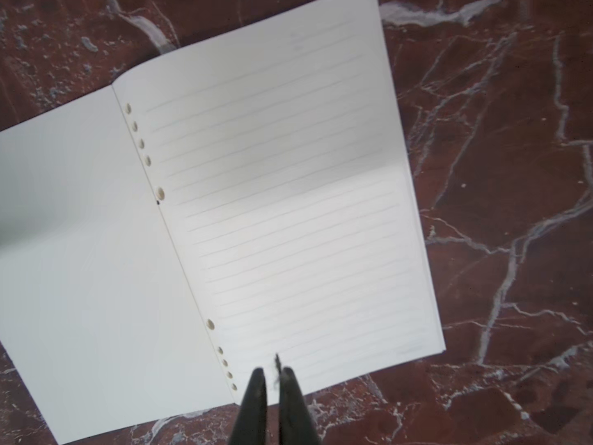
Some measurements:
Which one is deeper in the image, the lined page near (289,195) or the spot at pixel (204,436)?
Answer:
The spot at pixel (204,436).
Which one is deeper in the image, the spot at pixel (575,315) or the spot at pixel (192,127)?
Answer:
The spot at pixel (575,315).
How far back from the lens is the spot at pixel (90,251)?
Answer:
171 millimeters.
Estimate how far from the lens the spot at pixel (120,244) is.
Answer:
171 millimeters.
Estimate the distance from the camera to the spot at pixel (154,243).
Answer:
172 millimeters.
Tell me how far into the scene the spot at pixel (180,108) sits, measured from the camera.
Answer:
155 millimeters.
